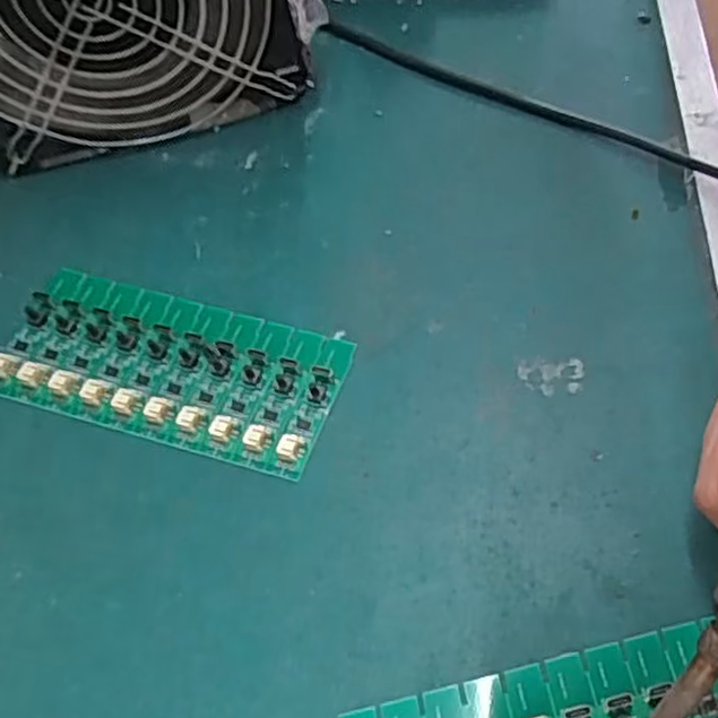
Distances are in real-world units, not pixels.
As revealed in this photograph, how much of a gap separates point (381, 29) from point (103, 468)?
0.854 ft

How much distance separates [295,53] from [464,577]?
10.04 inches

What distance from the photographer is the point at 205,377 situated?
1.066 feet

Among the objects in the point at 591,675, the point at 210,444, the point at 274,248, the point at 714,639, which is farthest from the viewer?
the point at 274,248

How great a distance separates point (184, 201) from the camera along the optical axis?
379mm

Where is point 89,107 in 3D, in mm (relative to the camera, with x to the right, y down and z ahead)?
(-110, -106, 376)

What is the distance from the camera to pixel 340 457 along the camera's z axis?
297mm

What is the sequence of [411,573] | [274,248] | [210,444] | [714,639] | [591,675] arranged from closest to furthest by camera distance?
1. [714,639]
2. [591,675]
3. [411,573]
4. [210,444]
5. [274,248]

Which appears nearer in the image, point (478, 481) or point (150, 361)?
point (478, 481)

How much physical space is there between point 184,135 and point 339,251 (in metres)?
0.10

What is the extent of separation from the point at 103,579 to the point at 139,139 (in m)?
0.21

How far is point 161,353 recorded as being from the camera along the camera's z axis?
33.3 cm

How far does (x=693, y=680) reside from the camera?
0.643 ft

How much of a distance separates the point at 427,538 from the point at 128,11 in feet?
0.80

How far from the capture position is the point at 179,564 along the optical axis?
0.29 metres

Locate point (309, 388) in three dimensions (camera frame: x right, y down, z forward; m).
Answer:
(-0.016, 0.014, 0.313)

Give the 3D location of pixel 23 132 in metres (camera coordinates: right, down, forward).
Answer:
(-0.138, -0.095, 0.380)

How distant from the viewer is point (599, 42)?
394 mm

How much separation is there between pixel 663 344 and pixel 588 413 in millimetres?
46

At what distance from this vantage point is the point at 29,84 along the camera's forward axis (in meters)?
0.36

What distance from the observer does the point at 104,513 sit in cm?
30.3

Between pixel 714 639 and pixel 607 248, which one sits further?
pixel 607 248

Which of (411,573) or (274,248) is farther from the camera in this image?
(274,248)
